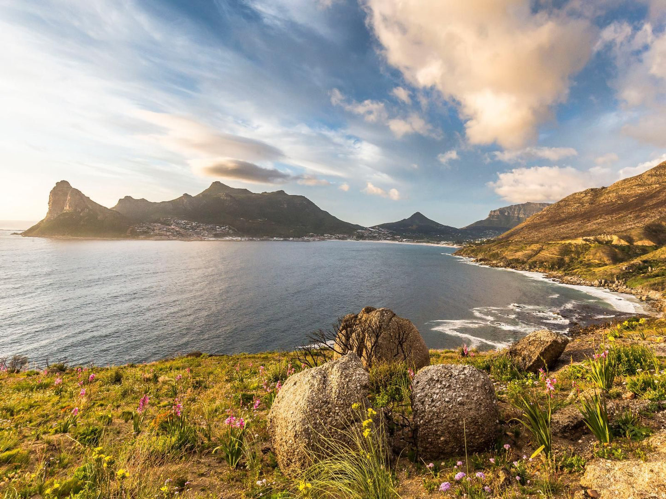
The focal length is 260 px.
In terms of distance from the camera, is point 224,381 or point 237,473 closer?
point 237,473

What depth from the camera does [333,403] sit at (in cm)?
675

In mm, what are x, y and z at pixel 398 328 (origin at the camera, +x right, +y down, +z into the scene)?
(3967, 4785, 15469)

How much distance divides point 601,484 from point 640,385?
4.30 meters

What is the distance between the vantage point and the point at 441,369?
727cm

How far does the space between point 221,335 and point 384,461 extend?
44.9 meters

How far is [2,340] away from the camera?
40.5 m

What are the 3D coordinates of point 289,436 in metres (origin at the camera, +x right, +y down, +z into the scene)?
(-1.12, 4.82, 6.62)

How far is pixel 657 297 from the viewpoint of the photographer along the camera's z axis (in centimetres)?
6519

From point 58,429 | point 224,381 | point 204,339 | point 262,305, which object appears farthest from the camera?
point 262,305

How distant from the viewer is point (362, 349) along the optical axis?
1560cm

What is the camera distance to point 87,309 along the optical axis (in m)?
55.2

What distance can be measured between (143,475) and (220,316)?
52.1 m

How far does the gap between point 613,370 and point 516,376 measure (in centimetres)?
394

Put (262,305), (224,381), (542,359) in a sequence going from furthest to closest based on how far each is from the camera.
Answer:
1. (262,305)
2. (224,381)
3. (542,359)

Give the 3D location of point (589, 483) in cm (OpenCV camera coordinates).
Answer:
(435, 398, 436)

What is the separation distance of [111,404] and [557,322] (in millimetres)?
66760

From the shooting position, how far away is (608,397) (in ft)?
21.2

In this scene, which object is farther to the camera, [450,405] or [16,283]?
[16,283]

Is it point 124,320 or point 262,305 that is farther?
point 262,305

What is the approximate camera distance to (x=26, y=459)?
7.36 m

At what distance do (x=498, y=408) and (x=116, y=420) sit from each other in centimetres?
1421

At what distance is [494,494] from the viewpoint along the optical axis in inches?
188
